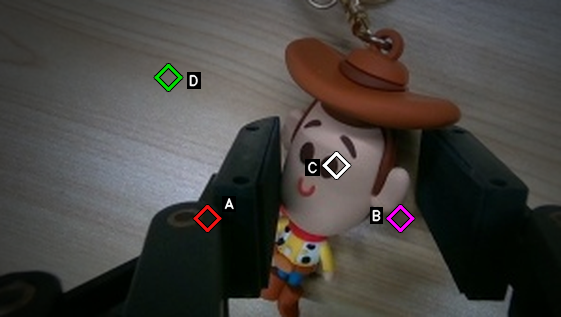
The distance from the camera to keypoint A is 0.07 metres.
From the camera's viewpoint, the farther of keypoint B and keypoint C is keypoint B.
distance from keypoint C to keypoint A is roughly 0.03 metres
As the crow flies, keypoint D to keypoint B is 0.08 metres.
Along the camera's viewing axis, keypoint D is 0.12 metres out.
